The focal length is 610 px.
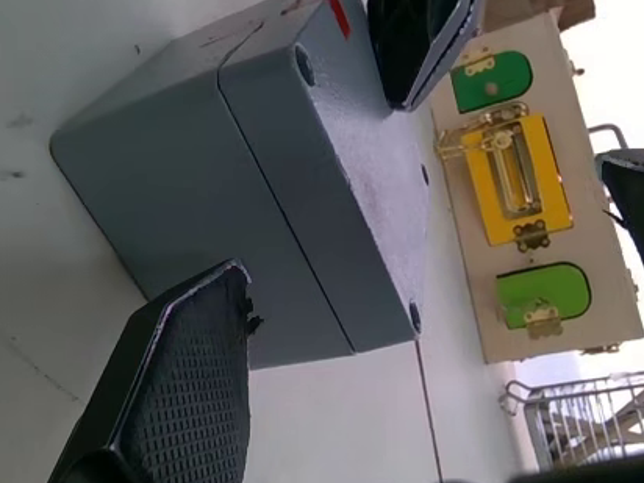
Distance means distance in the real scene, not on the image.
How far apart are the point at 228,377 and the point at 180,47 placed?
0.308 feet

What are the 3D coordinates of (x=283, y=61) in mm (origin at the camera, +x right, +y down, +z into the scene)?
(-6, -30, 101)

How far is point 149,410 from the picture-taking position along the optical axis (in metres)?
0.069

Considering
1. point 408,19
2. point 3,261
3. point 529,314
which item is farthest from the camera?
point 529,314

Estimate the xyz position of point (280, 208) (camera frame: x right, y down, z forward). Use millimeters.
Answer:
(-8, -6, 118)

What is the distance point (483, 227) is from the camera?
517 millimetres

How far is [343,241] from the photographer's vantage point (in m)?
0.119

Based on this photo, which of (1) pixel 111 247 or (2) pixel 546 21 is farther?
(2) pixel 546 21

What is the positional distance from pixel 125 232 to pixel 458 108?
45.2 cm

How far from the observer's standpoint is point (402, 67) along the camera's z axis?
0.503 feet

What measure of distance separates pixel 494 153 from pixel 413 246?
0.403 meters

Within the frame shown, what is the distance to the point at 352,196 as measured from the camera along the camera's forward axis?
4.43 inches

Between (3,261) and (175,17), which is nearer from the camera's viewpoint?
(3,261)

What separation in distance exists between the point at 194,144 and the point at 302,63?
0.026 meters

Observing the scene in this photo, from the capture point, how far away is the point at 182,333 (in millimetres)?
80

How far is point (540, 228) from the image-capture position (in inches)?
20.07

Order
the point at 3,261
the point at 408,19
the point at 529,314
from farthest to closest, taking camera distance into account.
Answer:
the point at 529,314 → the point at 408,19 → the point at 3,261

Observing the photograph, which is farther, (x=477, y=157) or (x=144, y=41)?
(x=477, y=157)

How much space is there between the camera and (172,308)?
0.081 metres

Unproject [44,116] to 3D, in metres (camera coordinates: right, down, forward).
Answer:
(-0.054, -0.024, 0.118)

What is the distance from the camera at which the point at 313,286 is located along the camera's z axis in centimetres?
12.6

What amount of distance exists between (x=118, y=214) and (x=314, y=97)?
5.1 centimetres

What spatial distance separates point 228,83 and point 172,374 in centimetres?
5.3
